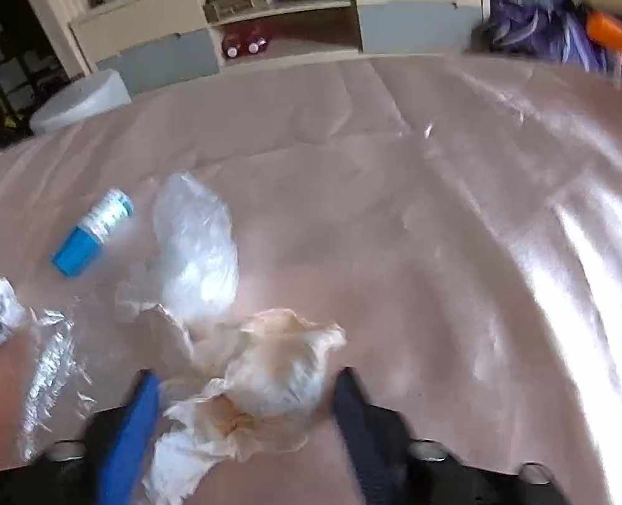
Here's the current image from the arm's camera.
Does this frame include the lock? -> No.
Point to a tube. -> (92, 239)
Could you estimate how far the stained crumpled tissue is from the camera? -> 10.7 centimetres.
How far from the camera would you say pixel (293, 131) is? -> 24.3 centimetres.
i need the depth for pixel (242, 118) -> 26.7 centimetres.
